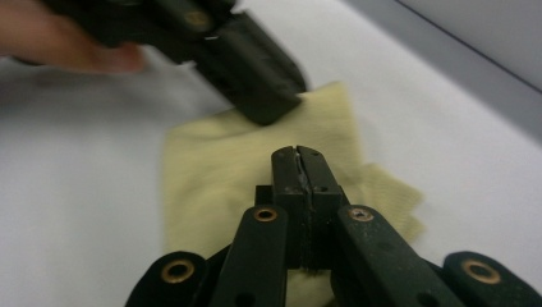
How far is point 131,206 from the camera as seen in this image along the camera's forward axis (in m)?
0.13

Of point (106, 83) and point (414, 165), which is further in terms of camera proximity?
point (106, 83)

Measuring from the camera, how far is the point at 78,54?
117 mm

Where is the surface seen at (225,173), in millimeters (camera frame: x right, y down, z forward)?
(-17, 7, 102)

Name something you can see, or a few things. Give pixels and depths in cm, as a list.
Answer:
- cloth (217, 173): 10.3 cm

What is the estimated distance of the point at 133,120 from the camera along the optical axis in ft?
0.49

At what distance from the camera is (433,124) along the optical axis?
0.14 m

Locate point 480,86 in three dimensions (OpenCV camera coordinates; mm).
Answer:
(113, -36, 149)

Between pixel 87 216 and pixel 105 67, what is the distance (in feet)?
0.22

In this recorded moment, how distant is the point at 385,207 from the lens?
95 millimetres

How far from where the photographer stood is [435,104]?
14.5cm

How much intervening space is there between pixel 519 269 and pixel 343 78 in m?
0.11

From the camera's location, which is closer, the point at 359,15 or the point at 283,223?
the point at 283,223

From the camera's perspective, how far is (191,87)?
0.529ft

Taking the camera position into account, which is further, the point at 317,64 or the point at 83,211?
the point at 317,64

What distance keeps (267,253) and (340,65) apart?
5.38 inches

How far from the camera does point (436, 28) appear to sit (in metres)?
0.17

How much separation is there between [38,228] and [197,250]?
0.275 ft
